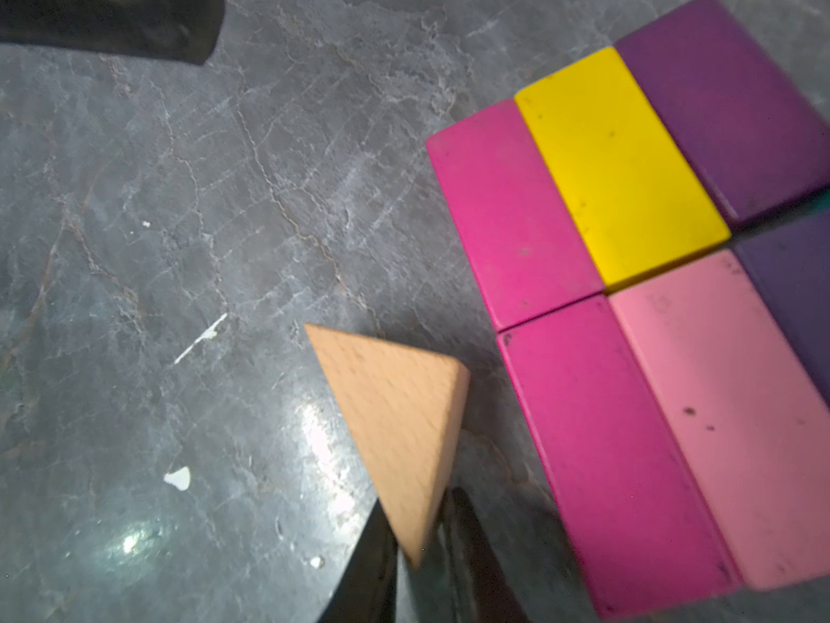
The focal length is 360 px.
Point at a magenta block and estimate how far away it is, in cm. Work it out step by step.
Location: (525, 249)
Edge pixels: (474, 115), (550, 310)
Size in pixels = √((550 − 474)² + (310 − 115)²) = 209 px
Physical size ≈ 5.9 cm
Depth = focal length × physical size / size in pixels = 360 × 5.9 / 209 = 10.2 cm
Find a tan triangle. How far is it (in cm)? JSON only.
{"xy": [398, 388], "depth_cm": 8.0}
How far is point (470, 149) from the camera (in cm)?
10.5
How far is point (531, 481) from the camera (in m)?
0.096
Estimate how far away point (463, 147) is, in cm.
10.6
